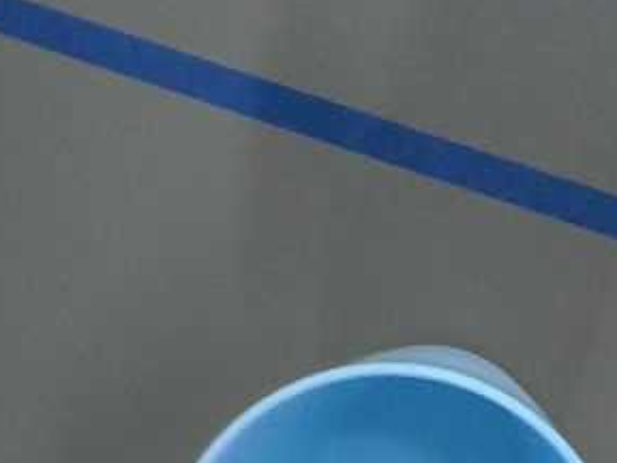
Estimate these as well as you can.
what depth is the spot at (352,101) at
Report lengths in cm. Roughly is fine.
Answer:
About 23 cm from the camera.
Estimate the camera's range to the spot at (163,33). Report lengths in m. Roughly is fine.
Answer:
The camera is 0.24 m from the spot at (163,33).
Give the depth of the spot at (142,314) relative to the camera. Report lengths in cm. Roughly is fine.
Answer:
Roughly 25 cm from the viewpoint.
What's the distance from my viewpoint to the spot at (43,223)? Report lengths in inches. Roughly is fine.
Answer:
I'd estimate 10 in.
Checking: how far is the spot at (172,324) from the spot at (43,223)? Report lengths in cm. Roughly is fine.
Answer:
I'd say 4 cm.
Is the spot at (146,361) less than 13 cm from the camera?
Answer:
No
